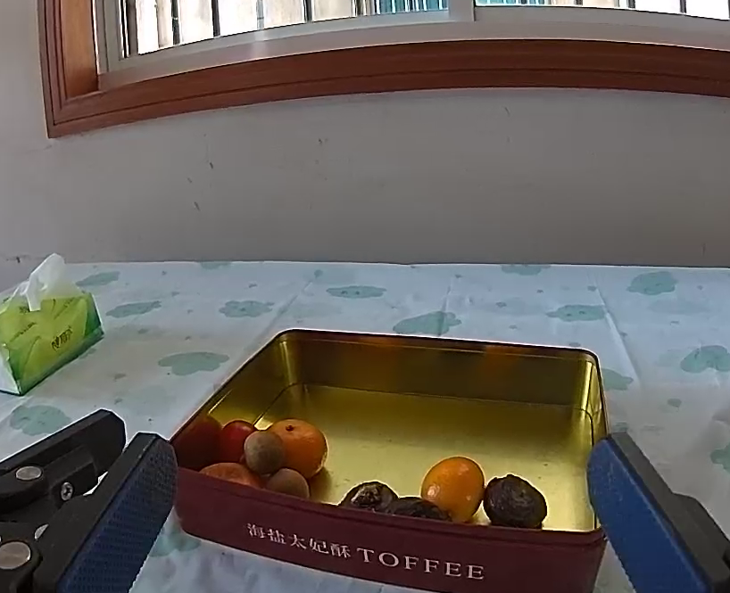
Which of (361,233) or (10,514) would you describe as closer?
(10,514)

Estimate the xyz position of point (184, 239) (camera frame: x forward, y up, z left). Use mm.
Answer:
(918, 98, 315)

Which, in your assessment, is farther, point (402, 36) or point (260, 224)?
point (260, 224)

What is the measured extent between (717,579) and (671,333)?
0.473 meters

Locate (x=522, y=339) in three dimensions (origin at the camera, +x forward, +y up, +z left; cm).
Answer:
(49.5, -4.0, -14.6)

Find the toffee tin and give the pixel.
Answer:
(399, 489)

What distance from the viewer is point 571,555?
0.692ft

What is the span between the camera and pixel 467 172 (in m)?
0.757

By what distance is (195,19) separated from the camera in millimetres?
1005

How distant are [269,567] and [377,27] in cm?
79.0

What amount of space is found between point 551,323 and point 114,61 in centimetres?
97.7

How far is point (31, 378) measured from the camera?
0.455 m

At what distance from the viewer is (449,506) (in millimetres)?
274

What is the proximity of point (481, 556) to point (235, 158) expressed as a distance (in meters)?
0.751

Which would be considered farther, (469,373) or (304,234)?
(304,234)

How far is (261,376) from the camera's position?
1.313ft

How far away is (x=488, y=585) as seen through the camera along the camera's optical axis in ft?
0.758

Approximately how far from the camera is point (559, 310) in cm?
54.2
